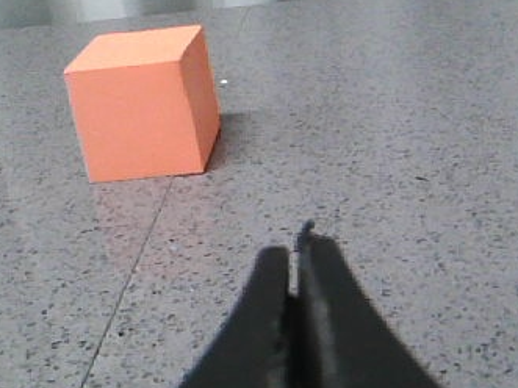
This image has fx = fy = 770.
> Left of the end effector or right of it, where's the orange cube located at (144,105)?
left
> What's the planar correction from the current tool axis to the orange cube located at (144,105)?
left: 0.074 m, then down: 0.071 m
